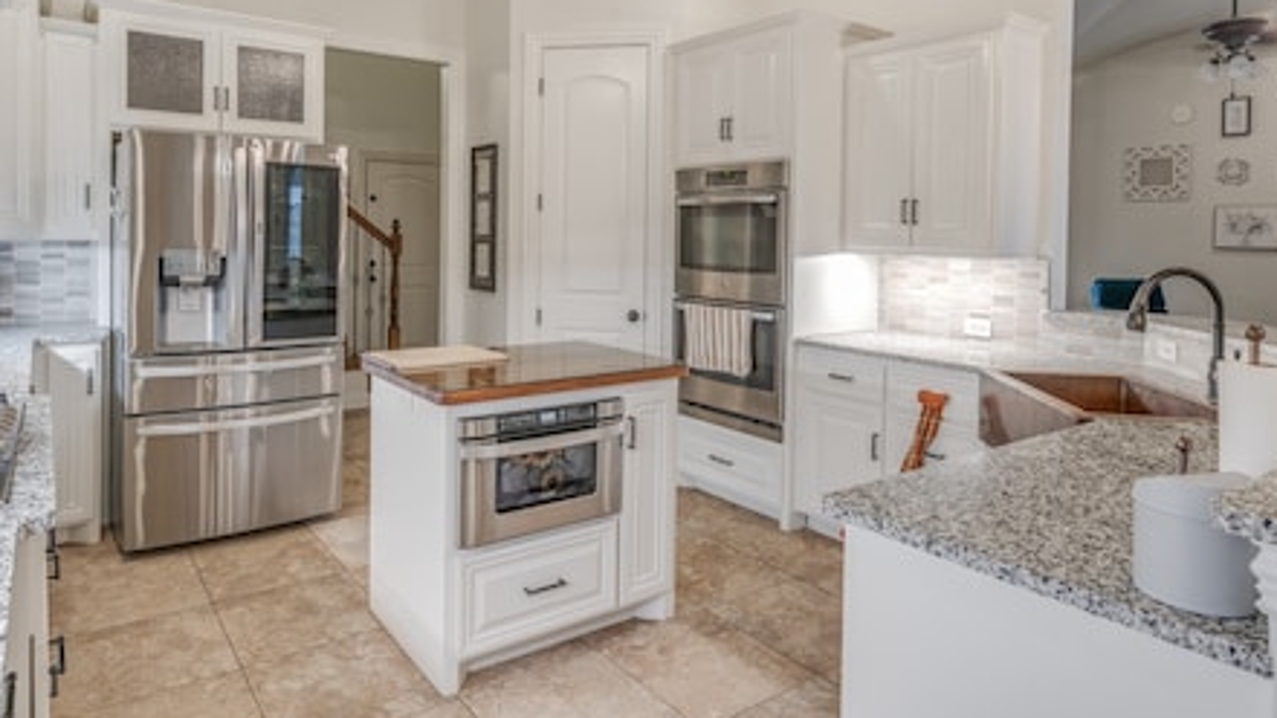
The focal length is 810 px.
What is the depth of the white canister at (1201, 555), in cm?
92.8
